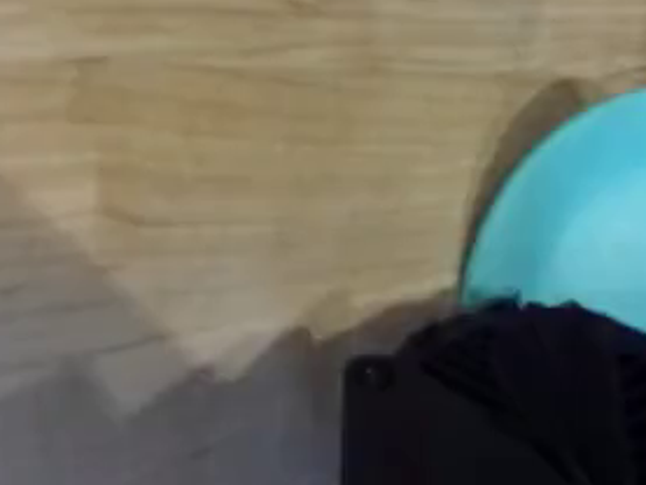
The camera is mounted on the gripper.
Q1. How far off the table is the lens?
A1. 12.0 cm

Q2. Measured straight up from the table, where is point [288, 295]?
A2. 0.0 cm

